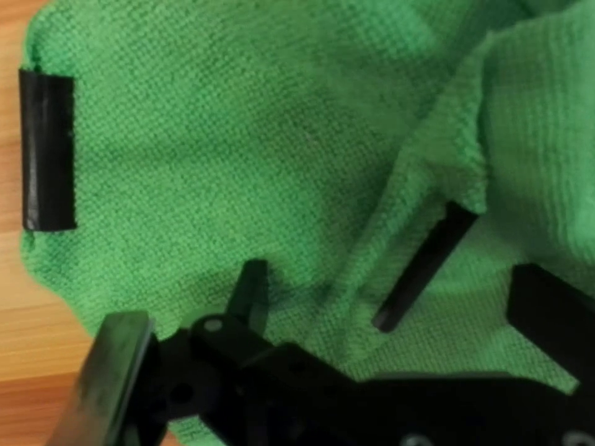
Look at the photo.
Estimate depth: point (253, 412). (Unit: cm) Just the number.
9.6

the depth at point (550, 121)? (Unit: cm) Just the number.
11.1

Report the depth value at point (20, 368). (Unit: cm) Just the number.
19.5

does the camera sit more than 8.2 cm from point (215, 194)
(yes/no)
Yes.

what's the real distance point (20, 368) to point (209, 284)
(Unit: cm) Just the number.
10.1

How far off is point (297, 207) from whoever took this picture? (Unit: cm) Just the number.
14.9

